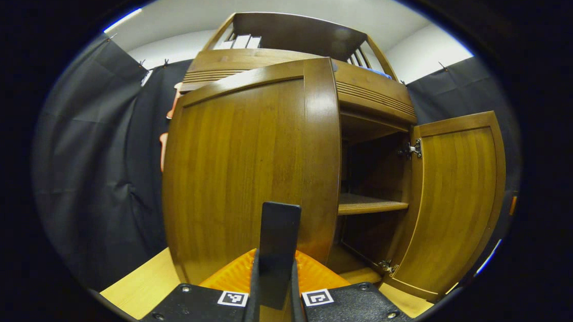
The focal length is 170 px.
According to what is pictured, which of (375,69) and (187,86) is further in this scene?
(375,69)

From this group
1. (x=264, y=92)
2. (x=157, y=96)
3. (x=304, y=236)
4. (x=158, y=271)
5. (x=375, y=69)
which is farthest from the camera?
(x=157, y=96)

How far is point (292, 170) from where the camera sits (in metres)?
0.152

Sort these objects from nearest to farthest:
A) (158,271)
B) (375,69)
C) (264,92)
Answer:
(264,92), (158,271), (375,69)

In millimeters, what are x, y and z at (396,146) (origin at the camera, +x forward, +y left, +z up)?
(393, -317, 53)

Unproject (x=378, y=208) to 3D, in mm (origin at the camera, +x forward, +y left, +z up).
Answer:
(314, -211, -117)

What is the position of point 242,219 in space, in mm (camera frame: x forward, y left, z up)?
(158, 46, -70)

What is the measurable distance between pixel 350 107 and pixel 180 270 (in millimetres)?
516

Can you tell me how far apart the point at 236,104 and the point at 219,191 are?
0.123m

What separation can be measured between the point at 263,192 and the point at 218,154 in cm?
8.1

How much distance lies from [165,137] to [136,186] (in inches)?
14.69

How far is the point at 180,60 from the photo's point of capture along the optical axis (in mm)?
784

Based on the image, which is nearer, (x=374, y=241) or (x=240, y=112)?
(x=240, y=112)

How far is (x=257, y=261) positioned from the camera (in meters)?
0.101

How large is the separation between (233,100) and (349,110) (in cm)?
24.0

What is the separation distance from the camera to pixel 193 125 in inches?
8.36

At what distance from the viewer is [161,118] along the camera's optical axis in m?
0.726

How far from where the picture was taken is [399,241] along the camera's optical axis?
0.315 metres

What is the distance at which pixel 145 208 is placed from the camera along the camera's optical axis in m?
0.656

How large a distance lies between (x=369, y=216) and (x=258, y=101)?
1.789 ft

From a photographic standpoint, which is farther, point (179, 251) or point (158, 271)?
point (158, 271)

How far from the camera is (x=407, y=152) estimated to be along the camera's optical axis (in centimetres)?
34.4

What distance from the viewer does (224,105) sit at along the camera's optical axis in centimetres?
19.0
